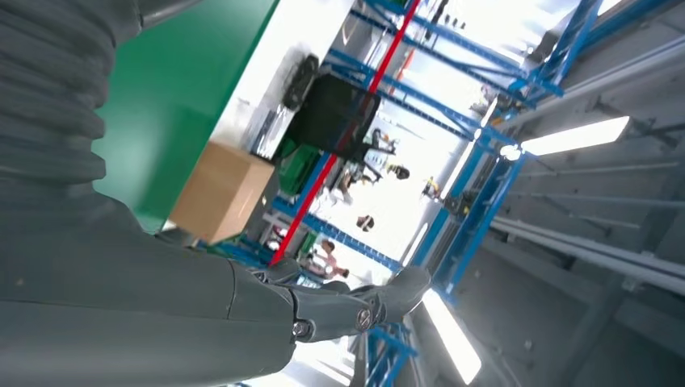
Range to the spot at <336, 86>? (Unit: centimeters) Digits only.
191.8
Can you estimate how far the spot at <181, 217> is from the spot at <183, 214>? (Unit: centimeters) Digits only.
0.8
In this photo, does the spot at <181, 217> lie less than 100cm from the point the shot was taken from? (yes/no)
yes
